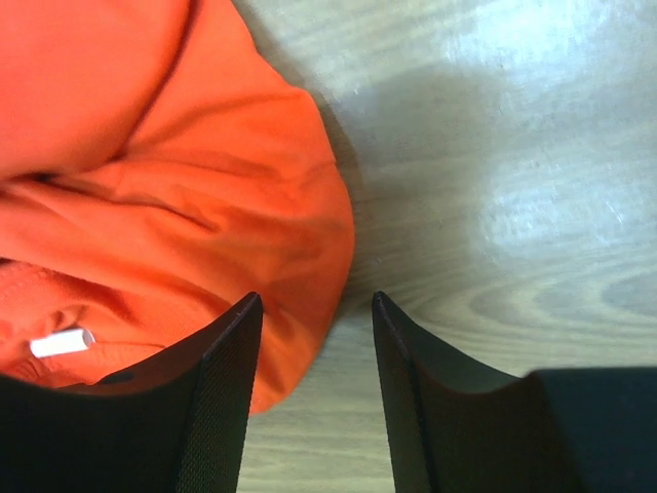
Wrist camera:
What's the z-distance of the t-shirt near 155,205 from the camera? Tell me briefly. 143 mm or so.
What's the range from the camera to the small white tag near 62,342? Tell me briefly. Looks like 191 mm.
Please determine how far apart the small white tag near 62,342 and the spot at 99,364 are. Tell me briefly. About 20 mm, straight-line.
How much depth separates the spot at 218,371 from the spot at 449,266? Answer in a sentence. That's about 49 mm.
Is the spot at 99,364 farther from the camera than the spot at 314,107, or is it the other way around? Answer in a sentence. It would be the spot at 99,364.
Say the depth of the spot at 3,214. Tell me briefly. Roughly 145 mm from the viewpoint.
